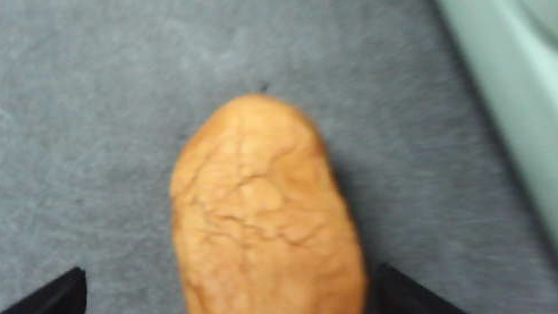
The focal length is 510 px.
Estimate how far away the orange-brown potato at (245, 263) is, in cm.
13.2
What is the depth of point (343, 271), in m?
0.13
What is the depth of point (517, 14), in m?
0.14
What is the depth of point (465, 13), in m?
0.17
